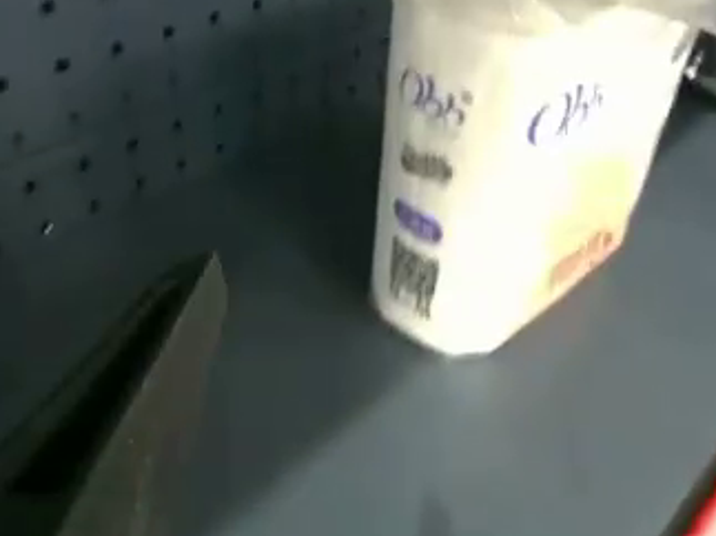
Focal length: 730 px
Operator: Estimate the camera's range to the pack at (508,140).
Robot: 24.9 centimeters
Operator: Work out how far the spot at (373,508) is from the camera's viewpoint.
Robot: 27.5 centimeters
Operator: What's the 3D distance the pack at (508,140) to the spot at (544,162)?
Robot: 2.1 centimeters
